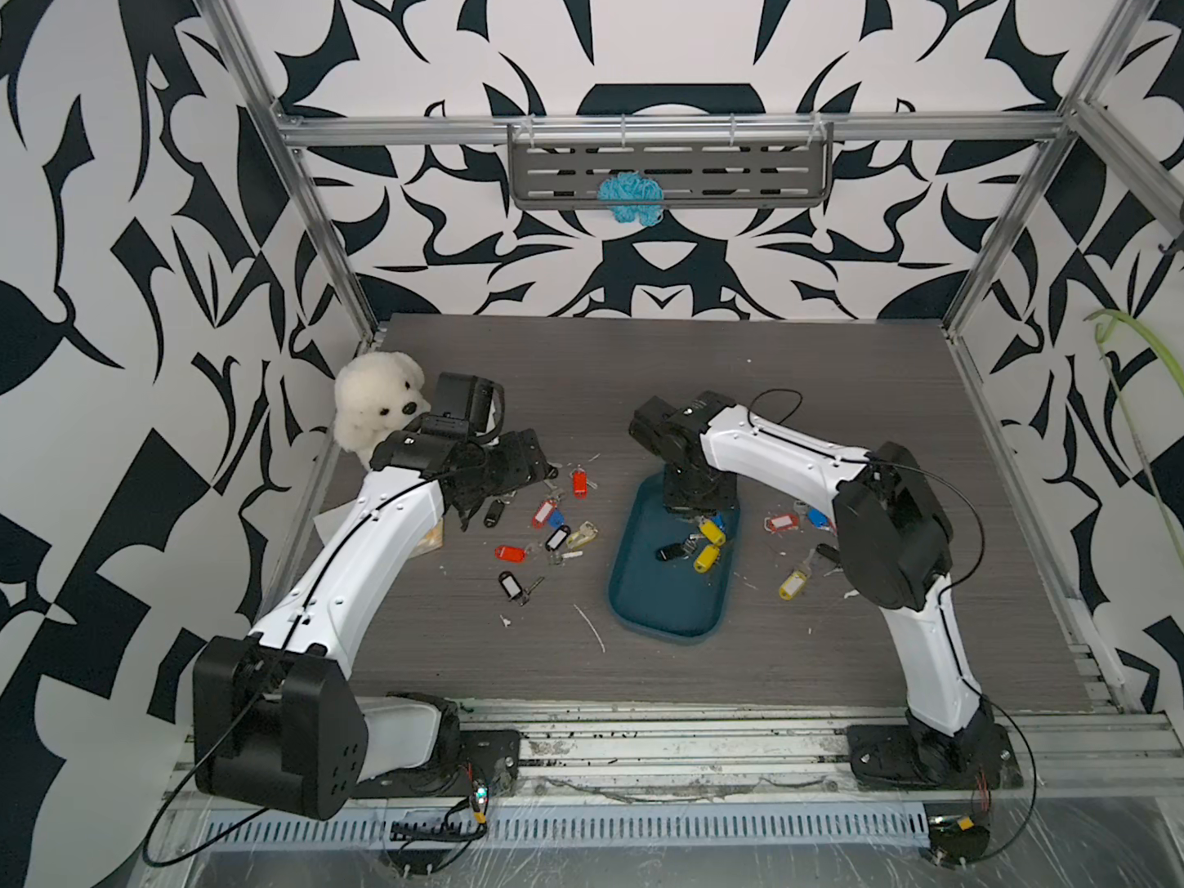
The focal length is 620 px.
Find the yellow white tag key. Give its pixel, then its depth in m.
(794, 583), 0.897 m
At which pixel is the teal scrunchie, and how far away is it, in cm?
(623, 186), 92.3 cm
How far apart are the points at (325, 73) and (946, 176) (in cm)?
97.7
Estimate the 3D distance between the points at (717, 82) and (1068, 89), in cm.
52.4
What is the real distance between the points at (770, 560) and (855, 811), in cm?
31.5
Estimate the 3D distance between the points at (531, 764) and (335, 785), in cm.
39.3
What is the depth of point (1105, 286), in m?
0.888
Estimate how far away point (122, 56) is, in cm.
68.5
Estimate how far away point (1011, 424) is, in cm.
110.5
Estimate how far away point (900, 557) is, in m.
0.550
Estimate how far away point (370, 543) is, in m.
0.492
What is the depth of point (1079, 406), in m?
0.932
